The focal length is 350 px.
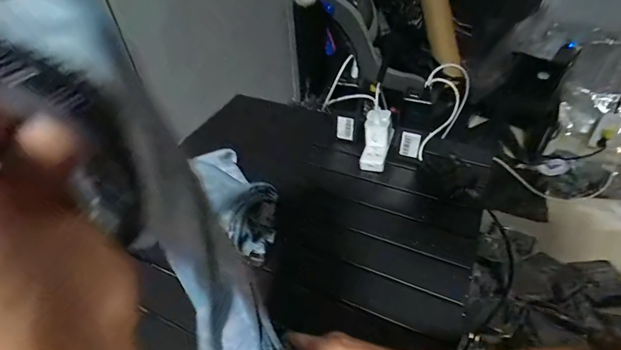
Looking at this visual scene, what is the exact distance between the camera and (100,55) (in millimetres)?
729

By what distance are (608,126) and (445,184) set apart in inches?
37.32

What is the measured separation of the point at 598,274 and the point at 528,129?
675 millimetres

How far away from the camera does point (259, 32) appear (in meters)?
1.210

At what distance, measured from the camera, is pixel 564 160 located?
3.897 feet

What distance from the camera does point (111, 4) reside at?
2.263 ft

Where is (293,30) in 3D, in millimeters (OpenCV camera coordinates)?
(-58, -506, 1246)

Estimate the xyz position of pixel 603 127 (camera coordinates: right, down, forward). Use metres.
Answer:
(1.000, -0.160, 1.211)

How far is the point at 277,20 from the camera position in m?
1.160

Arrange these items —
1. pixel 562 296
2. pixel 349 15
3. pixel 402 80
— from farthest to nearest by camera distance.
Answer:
pixel 402 80, pixel 349 15, pixel 562 296

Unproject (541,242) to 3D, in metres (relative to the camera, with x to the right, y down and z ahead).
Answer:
(0.705, 0.207, 1.082)

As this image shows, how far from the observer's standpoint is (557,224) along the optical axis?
109.1 cm

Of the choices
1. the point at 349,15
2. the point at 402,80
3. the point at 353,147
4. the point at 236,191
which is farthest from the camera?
the point at 402,80

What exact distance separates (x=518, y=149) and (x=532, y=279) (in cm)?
55.2

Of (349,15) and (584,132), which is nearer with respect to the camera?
(349,15)

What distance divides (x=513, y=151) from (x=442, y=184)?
803mm

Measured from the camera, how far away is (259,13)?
3.729ft

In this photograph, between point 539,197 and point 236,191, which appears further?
point 539,197

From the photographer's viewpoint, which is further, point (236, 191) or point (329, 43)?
point (329, 43)

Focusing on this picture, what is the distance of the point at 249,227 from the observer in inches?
19.56

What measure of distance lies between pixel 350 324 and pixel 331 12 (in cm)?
94.0

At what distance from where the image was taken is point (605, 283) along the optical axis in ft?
2.979

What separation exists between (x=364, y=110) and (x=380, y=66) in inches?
24.55
